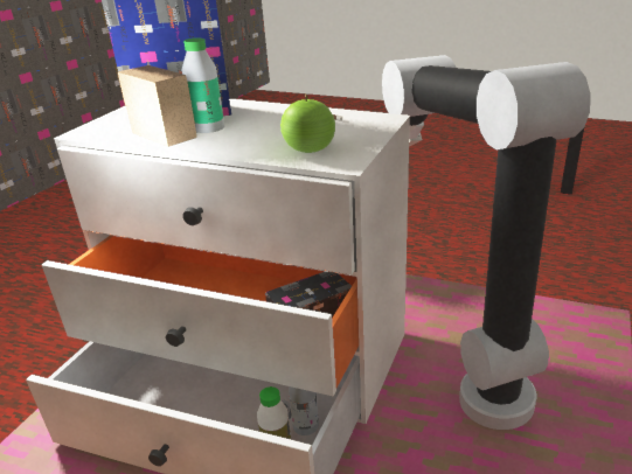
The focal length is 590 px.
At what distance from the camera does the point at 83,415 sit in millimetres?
943

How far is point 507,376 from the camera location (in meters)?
0.92

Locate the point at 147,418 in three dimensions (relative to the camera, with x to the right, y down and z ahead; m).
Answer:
(-0.244, 0.266, 0.883)

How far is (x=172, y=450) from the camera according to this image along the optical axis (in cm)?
90.1

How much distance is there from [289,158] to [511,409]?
1.829 ft

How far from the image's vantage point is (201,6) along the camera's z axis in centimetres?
94.1

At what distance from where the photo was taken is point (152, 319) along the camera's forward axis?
918 mm

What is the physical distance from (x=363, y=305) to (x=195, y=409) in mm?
387

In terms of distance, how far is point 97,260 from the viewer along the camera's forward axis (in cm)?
104.9

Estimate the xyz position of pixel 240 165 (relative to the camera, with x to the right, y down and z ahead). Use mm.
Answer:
(-104, -100, 850)

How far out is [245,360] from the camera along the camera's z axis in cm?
88.4

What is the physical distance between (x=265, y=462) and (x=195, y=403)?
282 mm

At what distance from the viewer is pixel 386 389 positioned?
1079 mm

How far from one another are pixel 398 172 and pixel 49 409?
67.3 cm

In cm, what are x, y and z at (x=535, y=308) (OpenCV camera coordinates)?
(48.4, 15.8, 125.9)

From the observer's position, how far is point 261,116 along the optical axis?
1018mm
